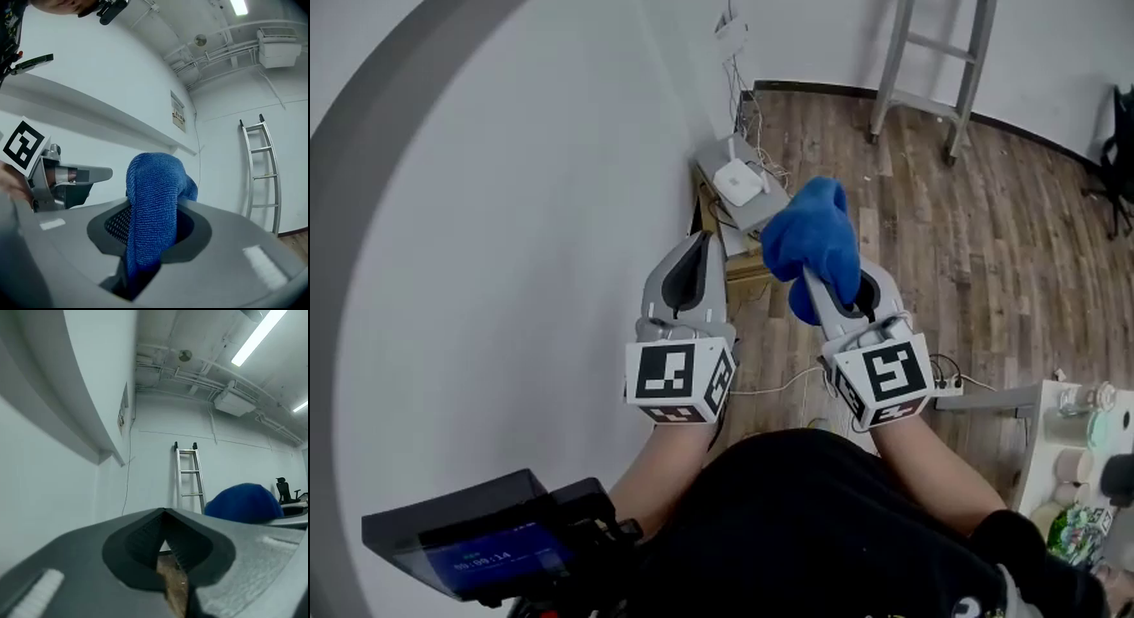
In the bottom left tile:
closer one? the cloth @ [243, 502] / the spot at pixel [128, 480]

cloth @ [243, 502]

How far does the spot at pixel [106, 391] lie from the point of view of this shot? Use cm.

53.1

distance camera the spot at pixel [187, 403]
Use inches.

83.1

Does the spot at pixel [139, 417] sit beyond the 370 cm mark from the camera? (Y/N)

N

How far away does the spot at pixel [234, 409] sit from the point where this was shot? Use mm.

1913

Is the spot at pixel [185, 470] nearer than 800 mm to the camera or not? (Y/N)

N

